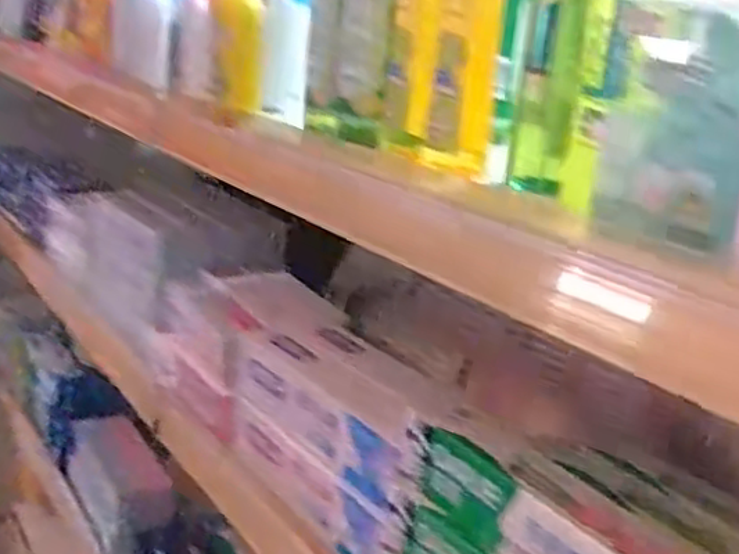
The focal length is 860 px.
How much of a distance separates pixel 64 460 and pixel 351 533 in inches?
33.20

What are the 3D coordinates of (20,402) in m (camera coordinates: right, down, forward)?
(-0.650, 0.233, 1.616)

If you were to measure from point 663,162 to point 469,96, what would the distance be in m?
0.18

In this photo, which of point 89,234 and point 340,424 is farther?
point 89,234

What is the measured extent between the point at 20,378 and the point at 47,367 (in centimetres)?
16.4

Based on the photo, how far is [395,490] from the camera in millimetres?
579

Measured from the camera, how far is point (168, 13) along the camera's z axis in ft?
2.86

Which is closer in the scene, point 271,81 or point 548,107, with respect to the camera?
point 548,107

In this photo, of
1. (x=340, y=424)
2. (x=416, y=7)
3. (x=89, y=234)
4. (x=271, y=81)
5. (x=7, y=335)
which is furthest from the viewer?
(x=7, y=335)

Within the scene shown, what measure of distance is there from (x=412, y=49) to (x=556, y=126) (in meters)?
0.14

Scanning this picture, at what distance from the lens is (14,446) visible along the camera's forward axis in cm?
169.3

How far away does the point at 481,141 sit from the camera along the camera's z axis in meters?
0.55

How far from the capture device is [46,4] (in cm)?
119.4

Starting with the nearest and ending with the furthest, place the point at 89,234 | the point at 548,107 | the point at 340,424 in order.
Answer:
1. the point at 548,107
2. the point at 340,424
3. the point at 89,234

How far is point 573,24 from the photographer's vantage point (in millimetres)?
474

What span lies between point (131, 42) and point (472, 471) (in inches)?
24.07

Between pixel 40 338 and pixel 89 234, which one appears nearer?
pixel 89 234

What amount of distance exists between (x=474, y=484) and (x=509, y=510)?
1.20 inches

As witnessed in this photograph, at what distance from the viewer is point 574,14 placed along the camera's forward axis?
47.4cm

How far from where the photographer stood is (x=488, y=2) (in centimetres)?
52.2

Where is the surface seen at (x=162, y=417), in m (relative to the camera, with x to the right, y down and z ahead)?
(-0.217, 0.148, 0.911)

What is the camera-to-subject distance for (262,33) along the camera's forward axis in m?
0.71

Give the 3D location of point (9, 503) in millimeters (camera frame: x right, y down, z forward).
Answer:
(-717, 451, 1733)
